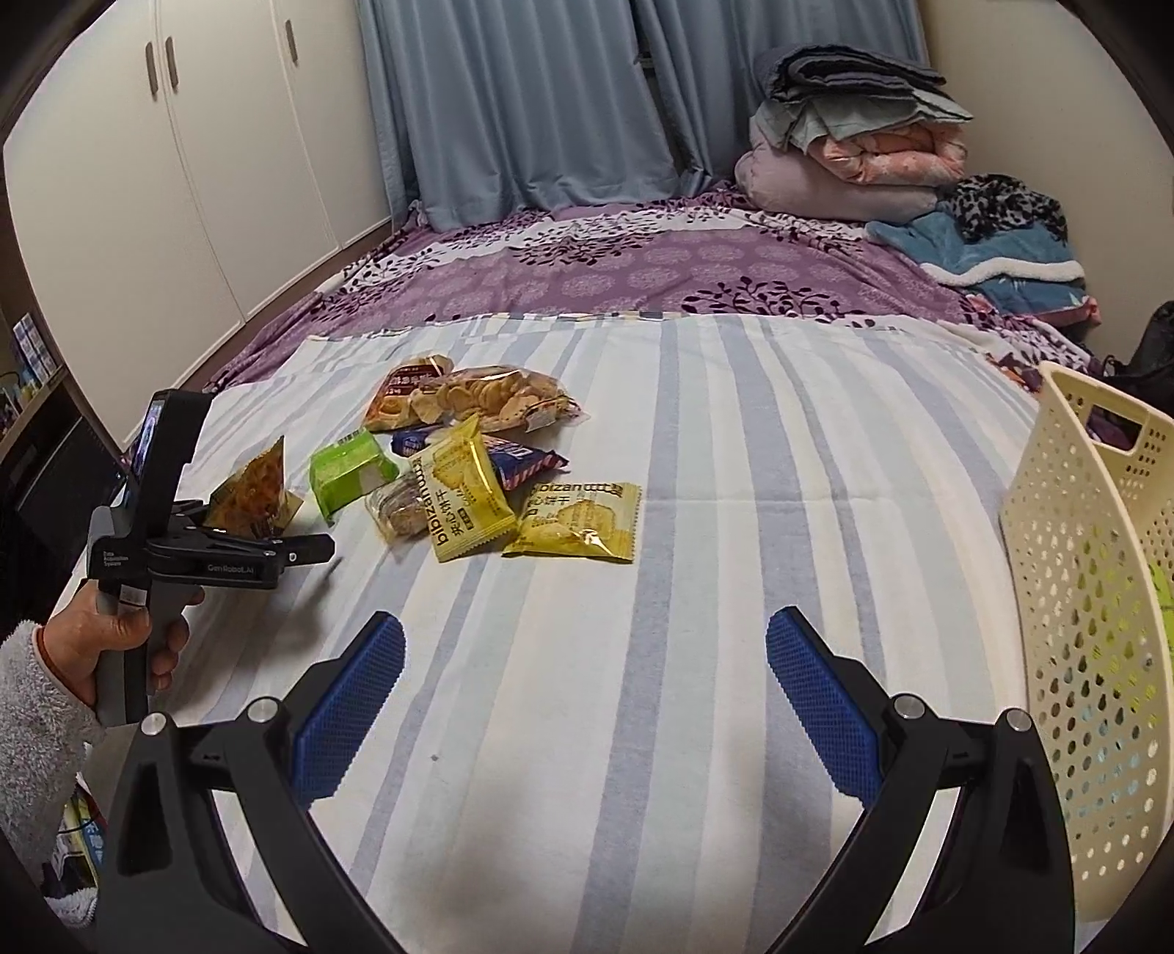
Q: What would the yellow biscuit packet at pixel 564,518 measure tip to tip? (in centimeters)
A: 6.4 cm
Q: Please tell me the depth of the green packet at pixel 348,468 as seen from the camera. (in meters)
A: 0.303 m
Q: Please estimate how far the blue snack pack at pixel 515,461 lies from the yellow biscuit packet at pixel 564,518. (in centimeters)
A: 4.9 cm
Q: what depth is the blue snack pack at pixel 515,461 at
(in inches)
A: 10.6 in
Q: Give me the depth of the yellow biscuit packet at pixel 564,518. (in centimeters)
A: 24.9 cm
